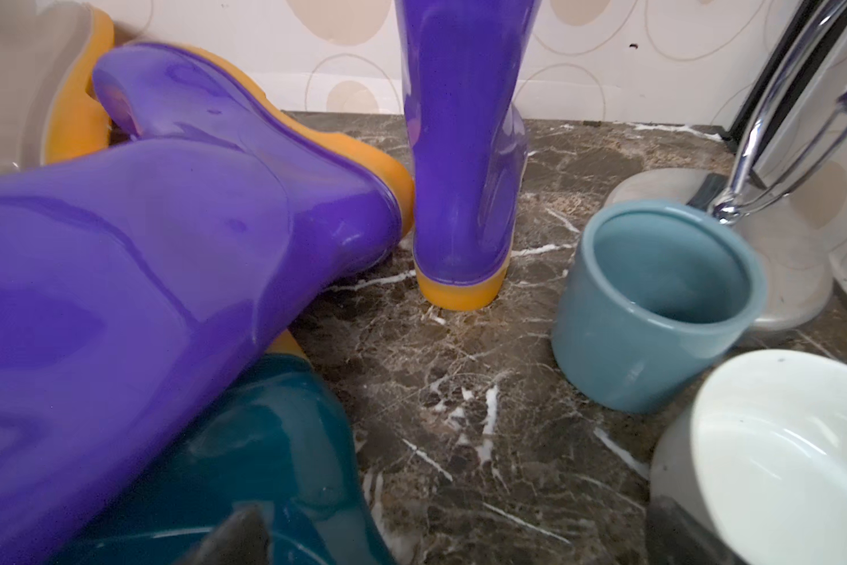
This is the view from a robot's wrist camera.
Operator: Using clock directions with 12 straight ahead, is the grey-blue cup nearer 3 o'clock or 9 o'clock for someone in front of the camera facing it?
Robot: 9 o'clock
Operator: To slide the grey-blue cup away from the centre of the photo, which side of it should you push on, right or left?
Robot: left
